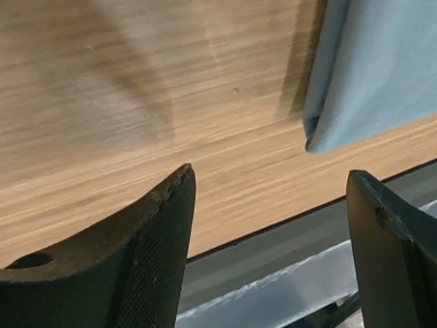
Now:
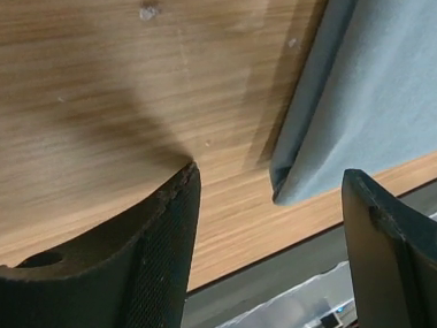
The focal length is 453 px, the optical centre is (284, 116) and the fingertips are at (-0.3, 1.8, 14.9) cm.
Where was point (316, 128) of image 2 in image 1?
[339, 76]
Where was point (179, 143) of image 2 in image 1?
[207, 90]
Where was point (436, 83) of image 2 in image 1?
out of view
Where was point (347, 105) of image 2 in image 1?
[365, 49]
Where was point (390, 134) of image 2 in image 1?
[421, 81]
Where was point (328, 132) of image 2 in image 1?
[352, 80]
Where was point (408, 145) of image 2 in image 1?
out of view
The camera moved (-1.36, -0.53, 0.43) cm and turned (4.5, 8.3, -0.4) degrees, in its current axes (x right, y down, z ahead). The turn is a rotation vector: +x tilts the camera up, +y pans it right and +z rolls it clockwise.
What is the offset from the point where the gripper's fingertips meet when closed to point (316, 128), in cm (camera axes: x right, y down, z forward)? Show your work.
Match in image 1: (339, 76)
Lens distortion: small
With the camera's turn undone = (339, 76) rotated by (-4.5, -8.3, 0.4) degrees = (273, 112)
Shift in x = 273 - 316 = -43 px
Pixels from centre = 273 - 284 = -11 px
Depth = (focal length * move right - pixels from centre * move ahead) / shift = (453 * (-1.36) - (-11) * 0.43) / (-43) = (-616.08 - (-4.73)) / (-43) = -611.35 / (-43) = 14.2 cm
Right of the camera = (x - centre x) * depth / focal length = (316 - 284) * 14.2 / 453 = 1.0 cm
Down from the camera = (y - centre y) * depth / focal length = (128 - 116) * 14.2 / 453 = 0.4 cm
From the fingertips = (right, down, depth) - fingertips = (1.0, 0.4, 14.2) - (-0.3, 1.8, 14.9) = (1.3, -1.4, -0.7) cm
If I closed now, would that point be between the fingertips? maybe
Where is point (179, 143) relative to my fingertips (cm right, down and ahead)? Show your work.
Match in image 1: (207, 90)
Lens distortion: small
With the camera's turn undone = (207, 90) rotated by (-4.5, -8.3, 0.4) degrees = (137, 125)
Shift in x = 137 - 179 = -42 px
Pixels from centre = 137 - 284 = -147 px
Depth = (focal length * move right - pixels from centre * move ahead) / shift = (453 * (-1.36) - (-147) * 0.43) / (-42) = (-616.08 - (-63.21)) / (-42) = -552.87 / (-42) = 13.2 cm
Right of the camera = (x - centre x) * depth / focal length = (179 - 284) * 13.2 / 453 = -3.1 cm
Down from the camera = (y - centre y) * depth / focal length = (143 - 116) * 13.2 / 453 = 0.8 cm
From the fingertips = (right, down, depth) - fingertips = (-3.1, 0.8, 13.2) - (-0.3, 1.8, 14.9) = (-2.8, -1.0, -1.7) cm
If I closed now, would that point be between the fingertips? no
